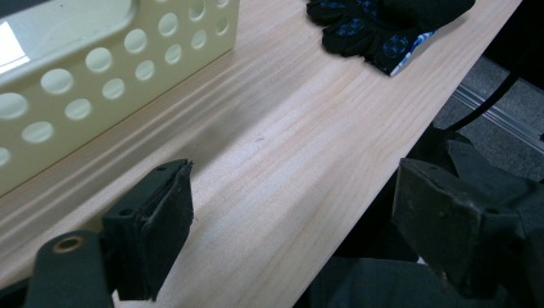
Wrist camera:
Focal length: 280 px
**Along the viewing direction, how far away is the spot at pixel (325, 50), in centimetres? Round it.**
roughly 17 centimetres

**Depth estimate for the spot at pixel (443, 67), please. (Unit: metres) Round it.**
roughly 0.18 metres

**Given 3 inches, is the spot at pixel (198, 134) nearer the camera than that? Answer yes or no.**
no

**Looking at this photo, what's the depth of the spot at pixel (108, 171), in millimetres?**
roughly 117 millimetres

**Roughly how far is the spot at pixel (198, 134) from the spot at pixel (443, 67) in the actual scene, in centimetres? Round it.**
roughly 16 centimetres

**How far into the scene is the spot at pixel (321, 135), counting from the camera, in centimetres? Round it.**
roughly 14 centimetres

